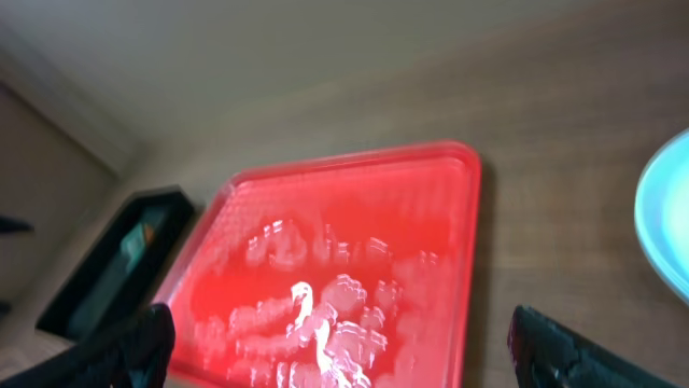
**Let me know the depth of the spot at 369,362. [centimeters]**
29.3

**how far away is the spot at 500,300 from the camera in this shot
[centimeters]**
27.5

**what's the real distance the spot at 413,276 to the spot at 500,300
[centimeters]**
7.6

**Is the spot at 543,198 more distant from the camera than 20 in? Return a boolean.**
false

